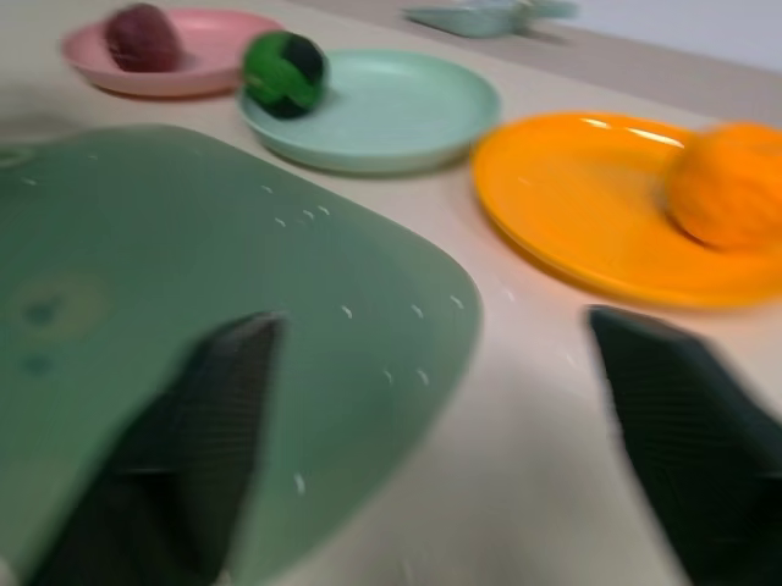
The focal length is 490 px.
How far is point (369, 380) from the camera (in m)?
0.191
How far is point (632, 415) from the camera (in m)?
0.084
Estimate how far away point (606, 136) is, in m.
0.349
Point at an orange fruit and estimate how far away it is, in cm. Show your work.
Position in the image: (723, 189)
Edge pixels: (723, 126), (723, 249)
Size in pixels = 249 − 126 = 123 px
Real size ≈ 6.5 cm
Depth = focal length × real size / size in pixels = 490 × 6.5 / 123 = 25.9 cm
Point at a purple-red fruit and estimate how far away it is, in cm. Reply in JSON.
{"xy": [142, 39], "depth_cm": 38.5}
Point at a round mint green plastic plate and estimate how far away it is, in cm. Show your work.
Position in the image: (397, 112)
Edge pixels: (242, 111), (499, 111)
Size in pixels = 499 − 242 = 257 px
Real size ≈ 18.4 cm
Depth = focal length × real size / size in pixels = 490 × 18.4 / 257 = 35.1 cm
